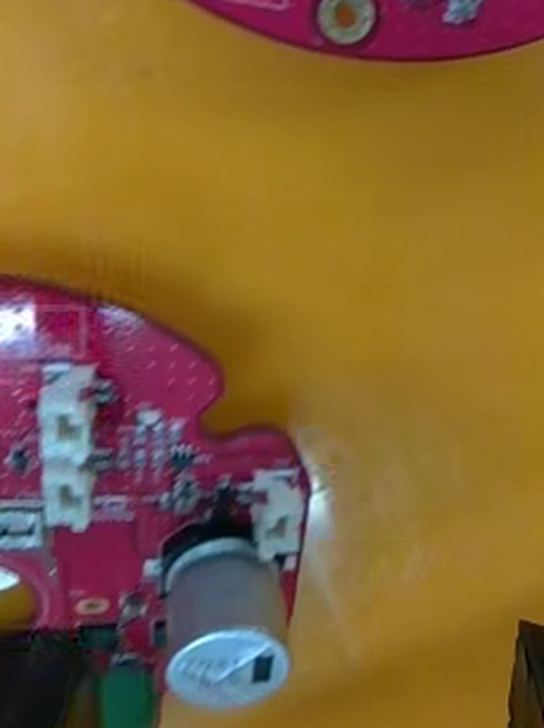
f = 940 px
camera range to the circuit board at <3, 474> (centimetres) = 12.5
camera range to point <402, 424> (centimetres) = 14.1
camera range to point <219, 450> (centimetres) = 12.8
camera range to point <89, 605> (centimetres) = 13.9
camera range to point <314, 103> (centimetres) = 11.6
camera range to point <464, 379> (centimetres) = 13.9
